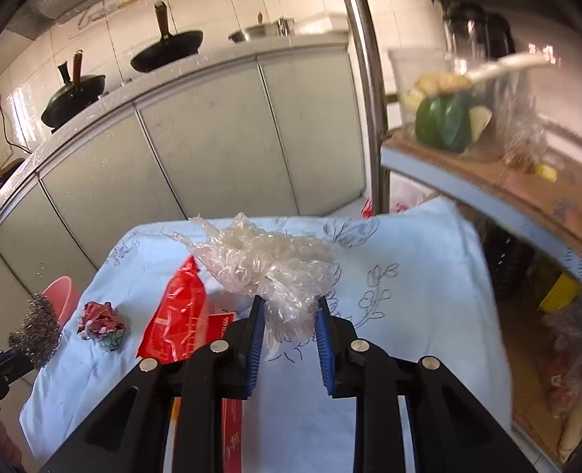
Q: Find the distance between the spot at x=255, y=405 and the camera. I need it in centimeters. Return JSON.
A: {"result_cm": 14.0}
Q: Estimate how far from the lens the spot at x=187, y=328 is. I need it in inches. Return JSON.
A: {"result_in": 5.5}
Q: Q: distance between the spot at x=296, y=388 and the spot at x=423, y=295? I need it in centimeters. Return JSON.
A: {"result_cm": 12.4}
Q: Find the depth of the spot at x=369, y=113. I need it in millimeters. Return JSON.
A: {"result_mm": 350}
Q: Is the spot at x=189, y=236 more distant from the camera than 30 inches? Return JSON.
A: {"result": false}
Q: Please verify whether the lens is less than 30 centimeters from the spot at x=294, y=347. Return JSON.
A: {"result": true}
